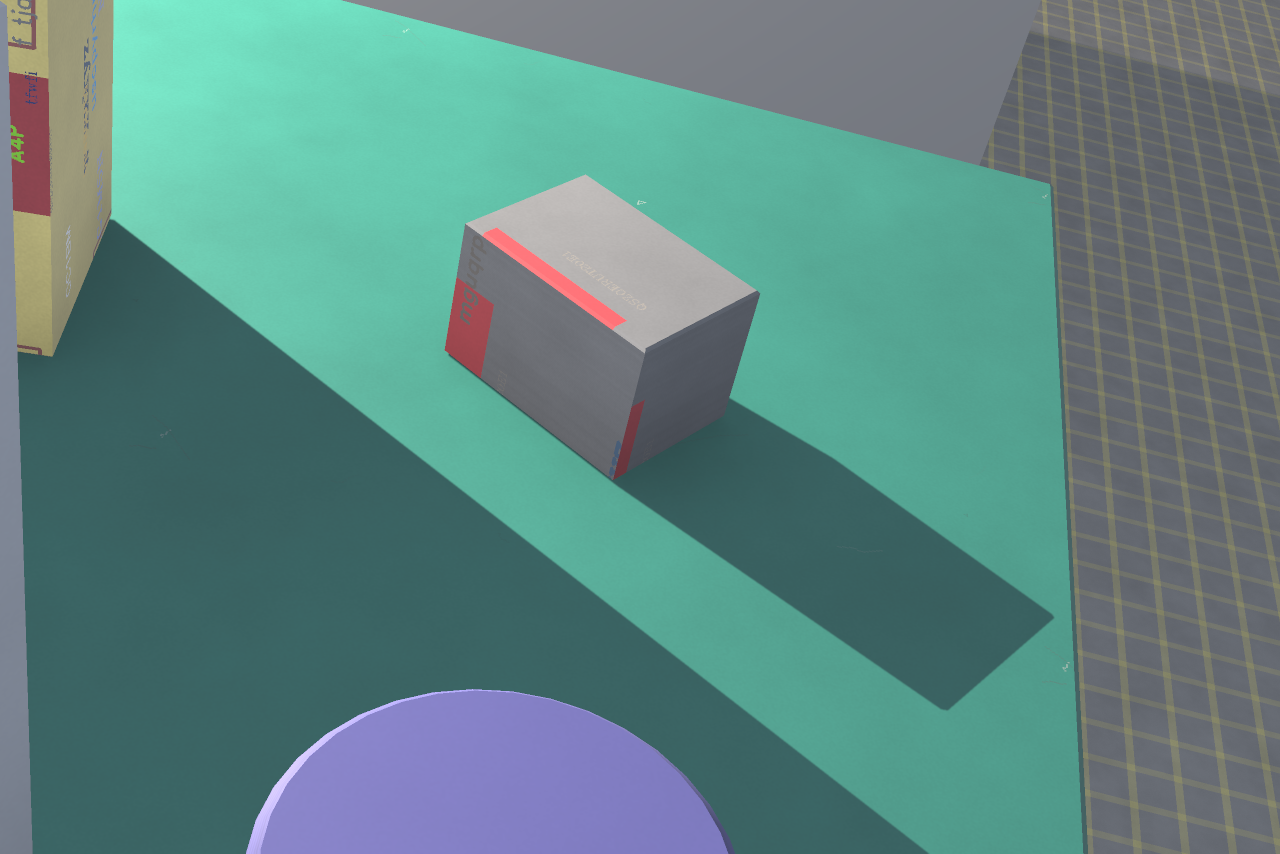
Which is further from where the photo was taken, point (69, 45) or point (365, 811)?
point (69, 45)

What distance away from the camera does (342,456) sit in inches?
17.71

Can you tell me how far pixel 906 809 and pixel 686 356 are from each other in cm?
12.7

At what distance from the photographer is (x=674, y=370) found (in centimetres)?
45.3

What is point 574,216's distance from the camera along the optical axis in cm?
47.5

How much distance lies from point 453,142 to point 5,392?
38.8 cm

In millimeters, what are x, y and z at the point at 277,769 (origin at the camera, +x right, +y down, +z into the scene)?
(-76, 72, 372)

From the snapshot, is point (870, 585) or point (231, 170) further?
point (231, 170)

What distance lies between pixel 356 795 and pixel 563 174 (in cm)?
34.5

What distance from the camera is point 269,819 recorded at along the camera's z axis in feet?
0.82

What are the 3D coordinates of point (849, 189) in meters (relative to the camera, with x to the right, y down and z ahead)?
(0.071, -0.081, 0.602)

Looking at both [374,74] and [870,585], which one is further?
[374,74]

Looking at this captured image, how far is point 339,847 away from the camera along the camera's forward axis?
248 mm

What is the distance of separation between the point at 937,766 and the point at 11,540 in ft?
0.83

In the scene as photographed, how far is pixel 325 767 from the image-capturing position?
0.26m

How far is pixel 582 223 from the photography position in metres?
0.47

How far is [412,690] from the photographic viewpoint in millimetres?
396
